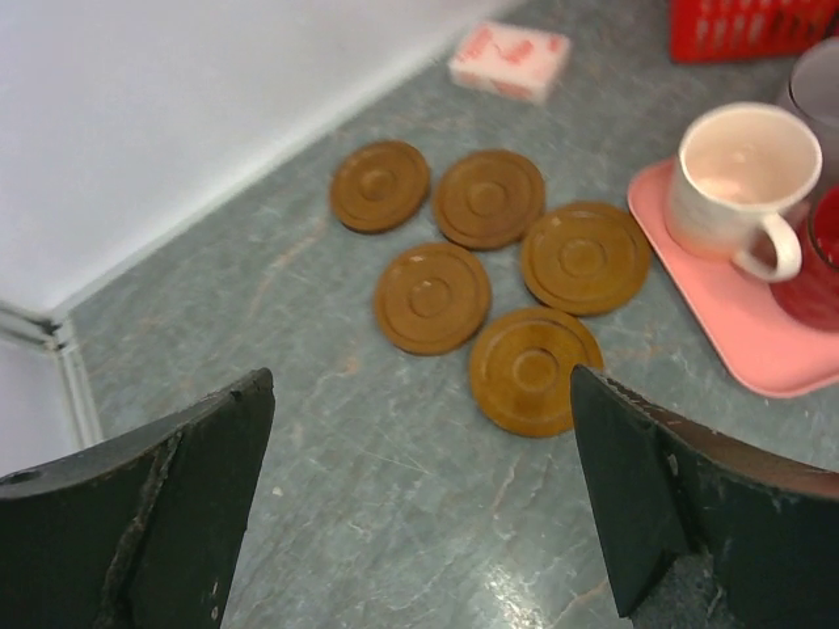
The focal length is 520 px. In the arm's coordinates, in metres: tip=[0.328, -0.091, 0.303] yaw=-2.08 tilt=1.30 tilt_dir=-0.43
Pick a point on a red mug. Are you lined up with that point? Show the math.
Red mug: pixel (808, 295)
Going straight down, the gripper lands at: (526, 485)
Gap right in the picture ≈ 0.213 m
Gap up in the picture ≈ 0.115 m
Picture right, in the arm's axes = (cos(yaw), sin(yaw)) = (cos(-2.08), sin(-2.08)) = (-0.487, -0.873)
Picture up, in the arm's axes = (-sin(yaw), cos(yaw)) = (0.873, -0.487)
Move = gap right × picture right + gap up × picture up = 0.213 × (-0.487, -0.873) + 0.115 × (0.873, -0.487) = (-0.003, -0.242) m
New position = tip + move = (0.328, -0.091) + (-0.003, -0.242) = (0.325, -0.333) m
Length of the move = √((-0.003)² + (-0.242)²) = 0.242 m
Lined up (within 0.02 m)? 0.242 ≥ 0.02, so no
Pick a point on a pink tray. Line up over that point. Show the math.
Pink tray: pixel (781, 359)
Going straight down, the gripper lands at: (526, 485)
Gap right in the picture ≈ 0.199 m
Gap up in the picture ≈ 0.081 m
Picture right, in the arm's axes = (cos(yaw), sin(yaw)) = (cos(-2.08), sin(-2.08)) = (-0.487, -0.873)
Picture up, in the arm's axes = (-sin(yaw), cos(yaw)) = (0.873, -0.487)
Move = gap right × picture right + gap up × picture up = 0.199 × (-0.487, -0.873) + 0.081 × (0.873, -0.487) = (-0.026, -0.213) m
New position = tip + move = (0.328, -0.091) + (-0.026, -0.213) = (0.302, -0.304) m
Length of the move = √((-0.026)² + (-0.213)²) = 0.215 m
Already lined up (within 0.02 m)? 0.215 ≥ 0.02, so no
